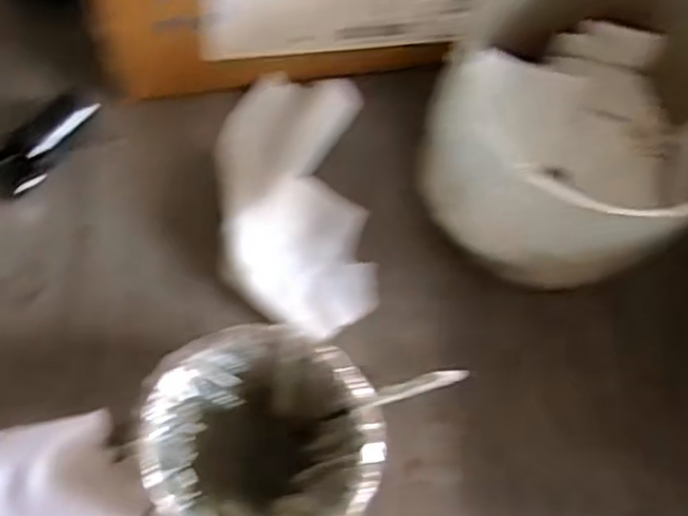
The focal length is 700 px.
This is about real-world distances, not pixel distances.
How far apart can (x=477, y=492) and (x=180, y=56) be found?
0.22m

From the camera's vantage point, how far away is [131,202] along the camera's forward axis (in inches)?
12.48

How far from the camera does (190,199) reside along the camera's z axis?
321mm

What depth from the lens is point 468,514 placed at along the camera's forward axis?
28.8cm

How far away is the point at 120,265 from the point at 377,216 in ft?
0.38

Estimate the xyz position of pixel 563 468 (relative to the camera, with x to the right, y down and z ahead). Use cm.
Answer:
(9.0, 9.0, 29.9)

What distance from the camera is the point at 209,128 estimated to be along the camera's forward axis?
1.101 feet

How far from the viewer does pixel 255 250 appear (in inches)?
11.91

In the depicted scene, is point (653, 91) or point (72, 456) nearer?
point (72, 456)

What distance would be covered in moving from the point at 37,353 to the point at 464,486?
7.54 inches

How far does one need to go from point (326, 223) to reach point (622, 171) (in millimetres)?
129

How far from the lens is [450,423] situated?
0.991 feet

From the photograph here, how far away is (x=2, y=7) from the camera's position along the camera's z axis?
13.41 inches

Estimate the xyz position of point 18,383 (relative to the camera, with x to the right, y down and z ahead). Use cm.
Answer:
(-14.1, 5.3, 28.2)

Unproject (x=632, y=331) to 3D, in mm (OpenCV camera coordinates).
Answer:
(123, 36, 329)

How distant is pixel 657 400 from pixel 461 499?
0.318 feet

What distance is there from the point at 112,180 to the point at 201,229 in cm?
4.7

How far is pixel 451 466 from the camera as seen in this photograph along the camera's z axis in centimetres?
29.6

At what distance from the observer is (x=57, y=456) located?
251mm

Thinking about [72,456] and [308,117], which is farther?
[308,117]
